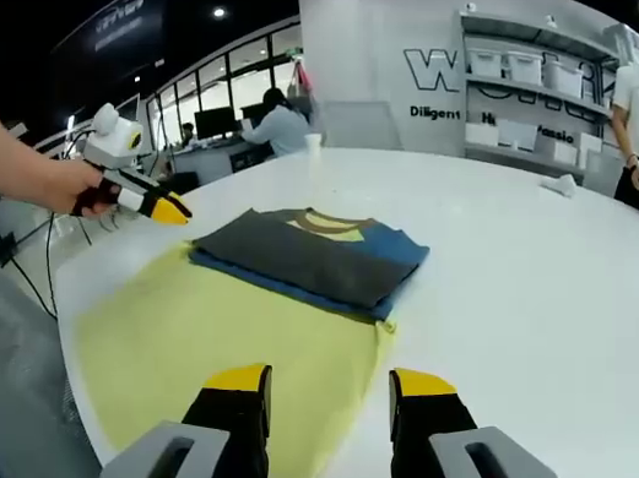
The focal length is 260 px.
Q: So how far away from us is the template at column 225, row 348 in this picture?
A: Roughly 0.209m.
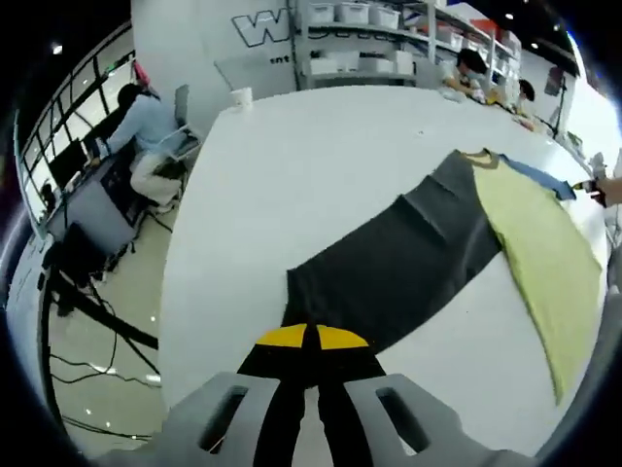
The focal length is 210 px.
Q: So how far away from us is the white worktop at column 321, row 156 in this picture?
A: Roughly 0.321m.
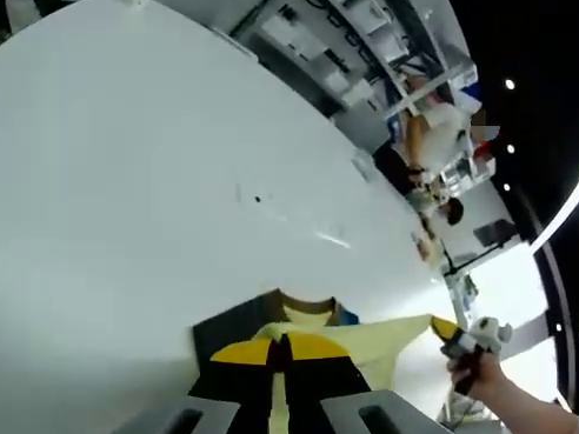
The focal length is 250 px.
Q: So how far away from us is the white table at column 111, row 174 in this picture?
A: Roughly 0.200m.
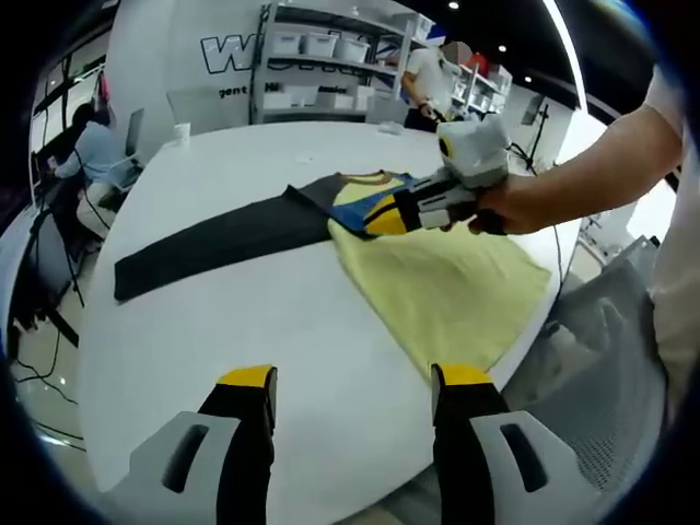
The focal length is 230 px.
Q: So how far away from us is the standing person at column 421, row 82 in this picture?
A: Roughly 1.197m.
